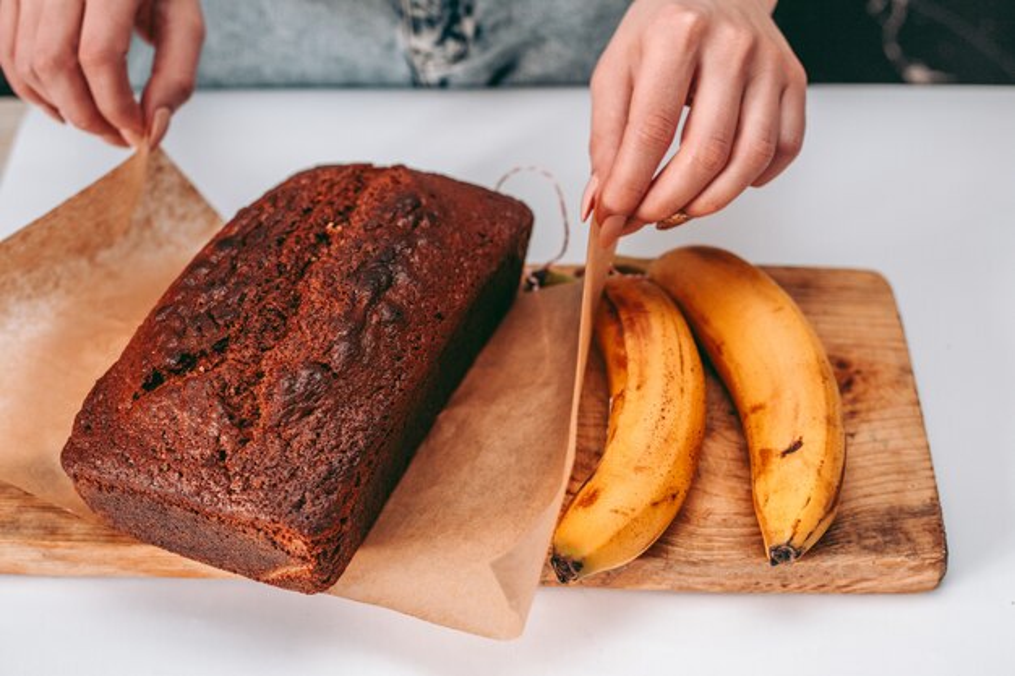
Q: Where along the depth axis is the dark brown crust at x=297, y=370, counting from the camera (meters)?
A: 0.602 meters
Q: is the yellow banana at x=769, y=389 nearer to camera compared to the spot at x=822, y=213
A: yes
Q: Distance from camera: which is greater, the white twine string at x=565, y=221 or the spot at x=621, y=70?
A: the white twine string at x=565, y=221
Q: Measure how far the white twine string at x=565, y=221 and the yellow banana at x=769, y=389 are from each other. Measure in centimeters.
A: 14.1 centimeters
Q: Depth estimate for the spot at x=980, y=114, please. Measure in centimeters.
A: 83.1 centimeters
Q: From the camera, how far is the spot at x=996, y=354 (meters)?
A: 0.712 meters
